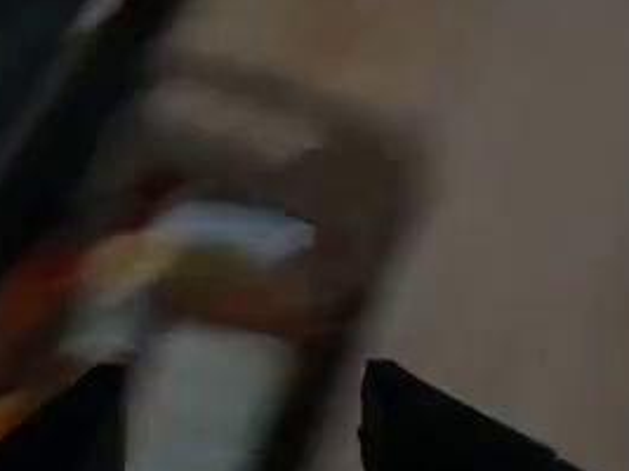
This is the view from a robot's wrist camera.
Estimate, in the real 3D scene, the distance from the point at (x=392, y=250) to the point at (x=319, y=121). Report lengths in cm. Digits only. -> 7.0
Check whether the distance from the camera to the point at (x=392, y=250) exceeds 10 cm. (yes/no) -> Yes.
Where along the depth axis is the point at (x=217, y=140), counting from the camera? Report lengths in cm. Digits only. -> 32.7
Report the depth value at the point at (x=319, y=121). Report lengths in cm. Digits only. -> 33.6
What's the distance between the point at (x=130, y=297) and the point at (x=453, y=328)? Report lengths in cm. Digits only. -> 12.0
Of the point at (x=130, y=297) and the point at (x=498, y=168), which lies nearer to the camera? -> point at (x=130, y=297)
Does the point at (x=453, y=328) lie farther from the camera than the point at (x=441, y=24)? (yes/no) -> No.
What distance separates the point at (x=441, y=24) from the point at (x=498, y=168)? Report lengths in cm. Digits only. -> 8.3
